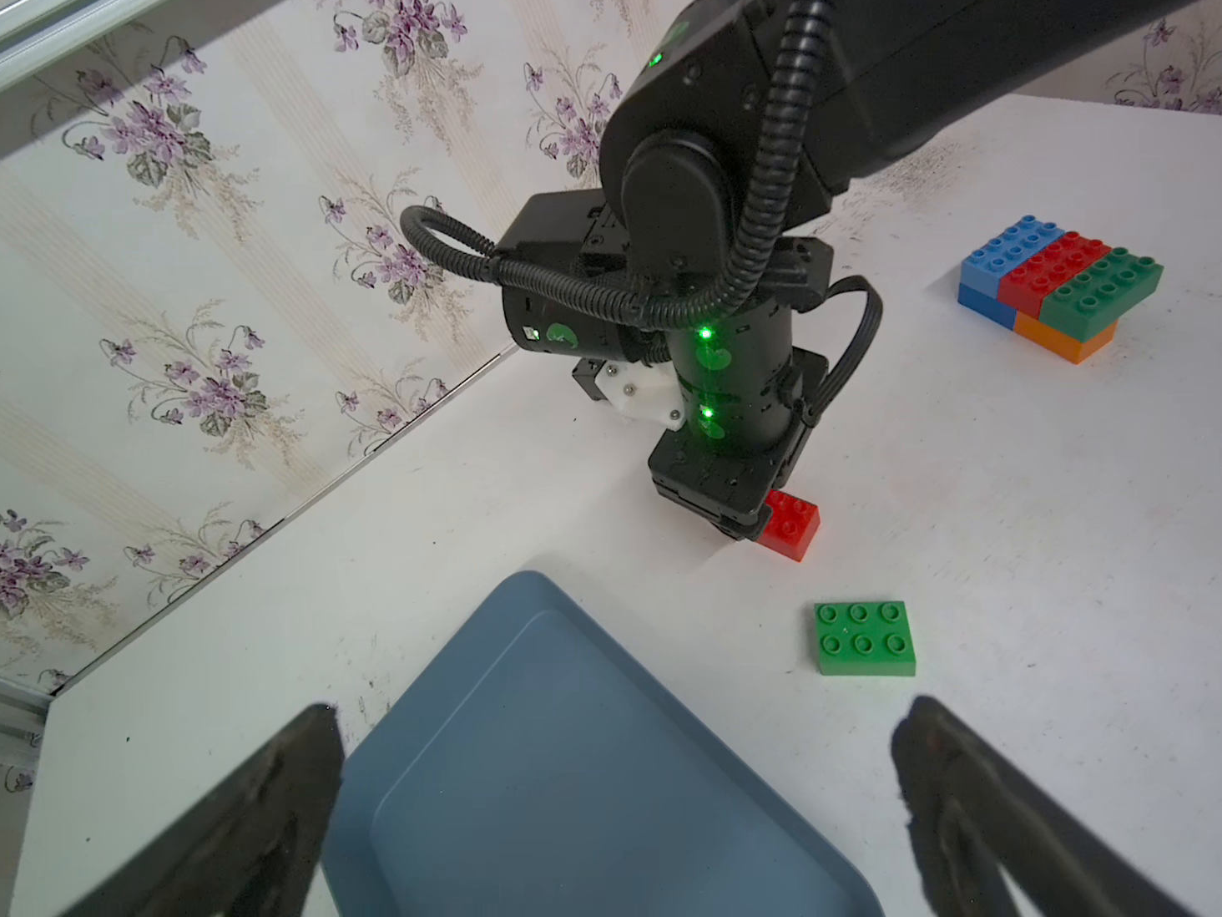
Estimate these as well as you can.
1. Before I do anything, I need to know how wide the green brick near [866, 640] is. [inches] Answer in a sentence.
In reality, the green brick near [866, 640] is 1.9 in wide.
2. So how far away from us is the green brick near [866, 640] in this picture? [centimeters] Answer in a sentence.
The green brick near [866, 640] appears at a camera distance of 30.6 cm.
